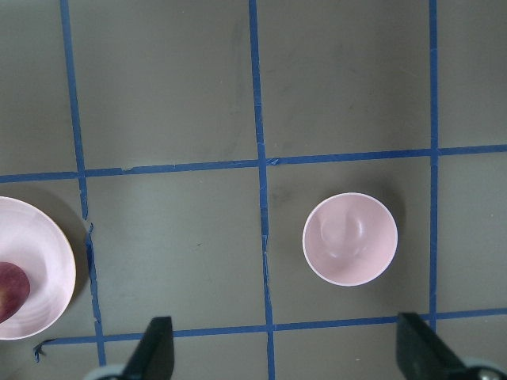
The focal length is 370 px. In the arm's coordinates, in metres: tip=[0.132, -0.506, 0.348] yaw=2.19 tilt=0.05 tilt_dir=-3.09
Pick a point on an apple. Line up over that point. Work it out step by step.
Apple: pixel (14, 284)
Going straight down, the gripper lands at: (259, 218)
Offset right in the image ≈ -0.316 m
Offset up in the image ≈ -0.075 m
Image right, in the arm's axes = (cos(yaw), sin(yaw)) = (cos(2.19), sin(2.19)) = (-0.580, 0.814)
Image up, in the arm's axes = (-sin(yaw), cos(yaw)) = (-0.814, -0.580)
Move = offset right × image right + offset up × image up = -0.316 × (-0.580, 0.814) + (-0.075) × (-0.814, -0.580) = (0.244, -0.214) m
Target = tip + move = (0.132, -0.506) + (0.244, -0.214) = (0.376, -0.720) m
Distance to move = √(0.244² + (-0.214)²) = 0.325 m
Lined up before moving (within 0.02 m)? 0.325 ≥ 0.02, so no
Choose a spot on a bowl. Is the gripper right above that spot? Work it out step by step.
Bowl: pixel (351, 231)
Going straight down, the gripper lands at: (259, 218)
Offset right in the image ≈ 0.128 m
Offset up in the image ≈ -0.022 m
Image right, in the arm's axes = (cos(yaw), sin(yaw)) = (cos(2.19), sin(2.19)) = (-0.580, 0.814)
Image up, in the arm's axes = (-sin(yaw), cos(yaw)) = (-0.814, -0.580)
Move = offset right × image right + offset up × image up = 0.128 × (-0.580, 0.814) + (-0.022) × (-0.814, -0.580) = (-0.056, 0.117) m
Target = tip + move = (0.132, -0.506) + (-0.056, 0.117) = (0.076, -0.389) m
Distance to move = √((-0.056)² + 0.117²) = 0.130 m
Lined up (within 0.02 m)? 0.130 ≥ 0.02, so no
